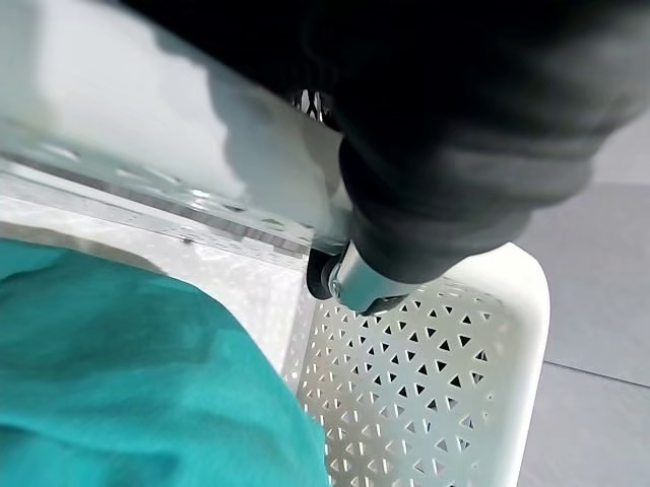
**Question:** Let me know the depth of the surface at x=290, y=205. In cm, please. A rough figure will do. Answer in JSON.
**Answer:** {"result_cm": 8}

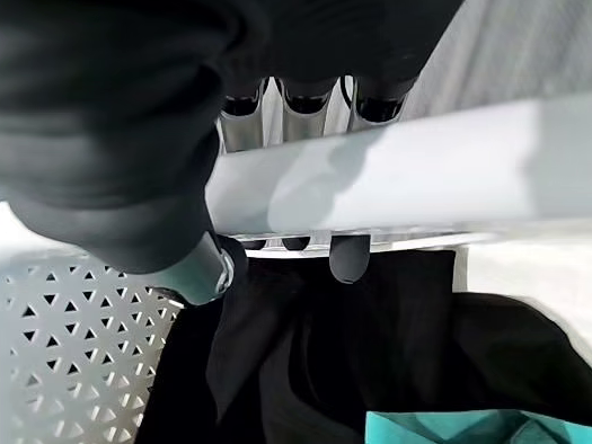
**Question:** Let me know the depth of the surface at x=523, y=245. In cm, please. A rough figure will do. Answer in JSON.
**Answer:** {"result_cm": 17}

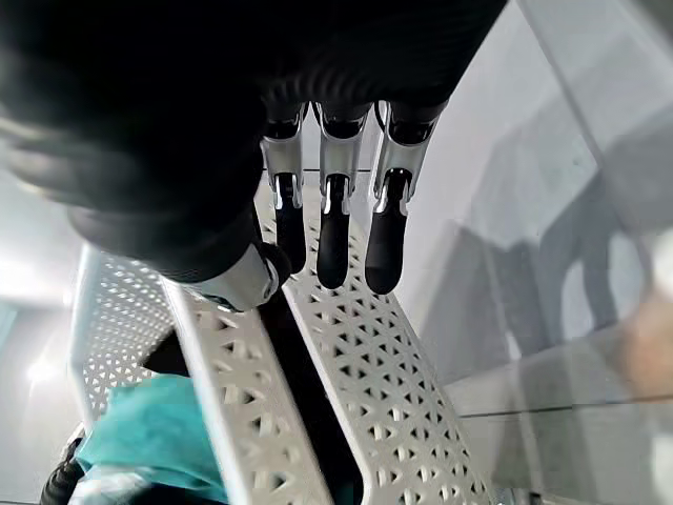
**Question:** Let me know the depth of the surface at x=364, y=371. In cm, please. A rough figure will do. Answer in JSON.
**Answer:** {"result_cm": 15}

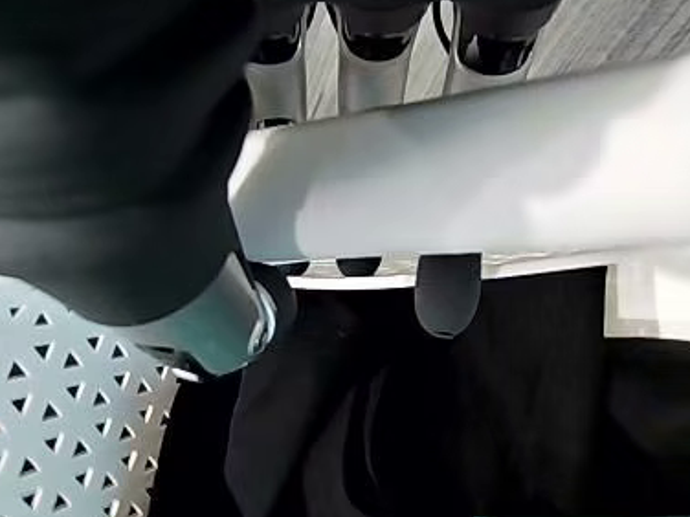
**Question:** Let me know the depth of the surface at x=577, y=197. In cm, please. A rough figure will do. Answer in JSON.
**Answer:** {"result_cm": 8}

